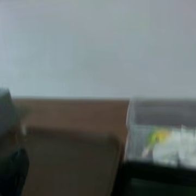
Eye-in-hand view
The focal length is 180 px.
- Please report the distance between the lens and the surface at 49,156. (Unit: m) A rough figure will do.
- As far as I can tell, the surface at 49,156 is 0.39 meters from the camera.
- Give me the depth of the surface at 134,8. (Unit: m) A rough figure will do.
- Looking through the camera, the surface at 134,8 is about 0.52 meters away.
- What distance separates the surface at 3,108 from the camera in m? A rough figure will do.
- The z-distance from the camera to the surface at 3,108 is 0.50 meters.
